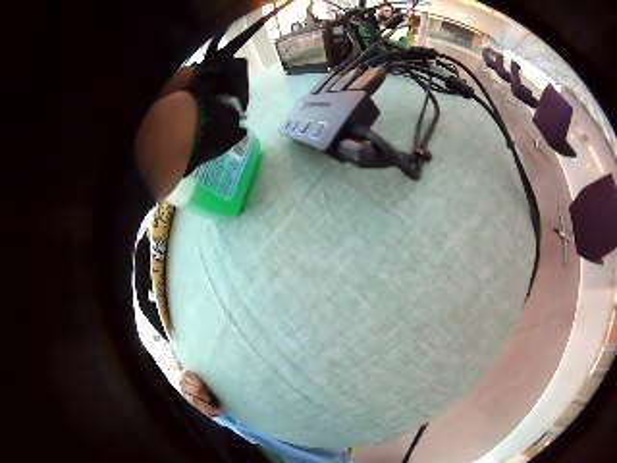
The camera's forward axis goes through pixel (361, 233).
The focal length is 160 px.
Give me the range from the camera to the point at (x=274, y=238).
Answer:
10.4 centimetres
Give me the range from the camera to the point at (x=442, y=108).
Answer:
12.2 centimetres
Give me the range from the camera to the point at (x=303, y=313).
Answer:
9.4 centimetres
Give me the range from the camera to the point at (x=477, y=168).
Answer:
10.7 centimetres
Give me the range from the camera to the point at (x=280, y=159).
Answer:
11.6 centimetres
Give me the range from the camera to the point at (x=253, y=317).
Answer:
9.4 centimetres
